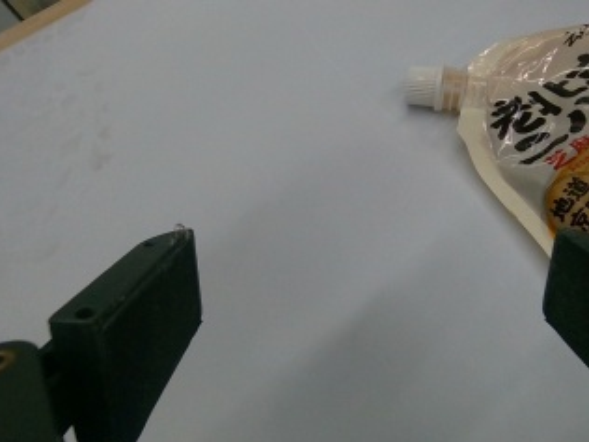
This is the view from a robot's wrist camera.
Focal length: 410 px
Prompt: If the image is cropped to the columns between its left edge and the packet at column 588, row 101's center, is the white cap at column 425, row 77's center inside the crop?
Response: yes

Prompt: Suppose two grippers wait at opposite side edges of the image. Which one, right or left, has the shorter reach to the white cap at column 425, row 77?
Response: right

